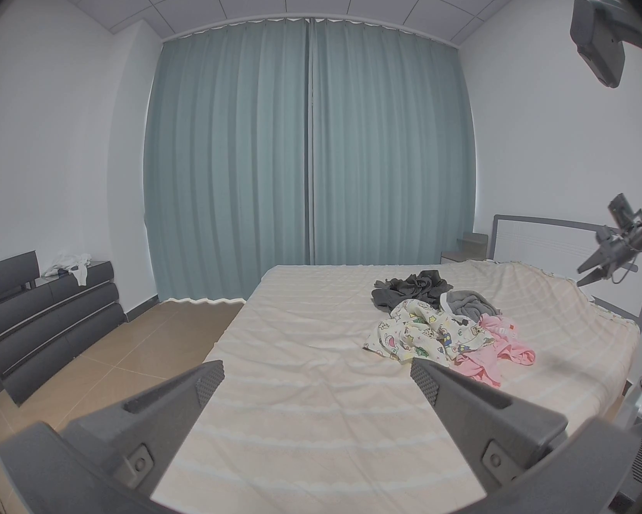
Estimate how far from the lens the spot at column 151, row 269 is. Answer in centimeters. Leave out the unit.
158.8
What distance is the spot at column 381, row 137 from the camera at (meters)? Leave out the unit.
1.560
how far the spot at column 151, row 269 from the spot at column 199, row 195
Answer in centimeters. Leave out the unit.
90.5
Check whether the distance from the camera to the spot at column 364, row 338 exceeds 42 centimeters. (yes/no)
yes
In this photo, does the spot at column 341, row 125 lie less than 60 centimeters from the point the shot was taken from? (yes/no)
no
